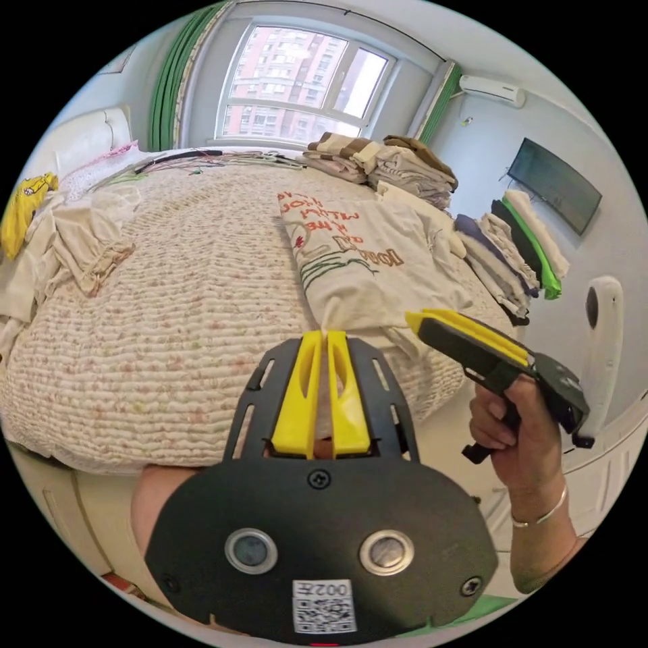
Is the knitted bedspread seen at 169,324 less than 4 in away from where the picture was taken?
No
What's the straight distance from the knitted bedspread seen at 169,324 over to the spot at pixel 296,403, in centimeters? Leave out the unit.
18.6
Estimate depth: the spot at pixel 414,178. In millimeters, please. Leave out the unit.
642
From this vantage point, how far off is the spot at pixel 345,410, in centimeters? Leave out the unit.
7.3
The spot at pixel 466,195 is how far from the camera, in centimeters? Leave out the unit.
161.3
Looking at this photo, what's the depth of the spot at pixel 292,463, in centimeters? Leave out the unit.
4.9
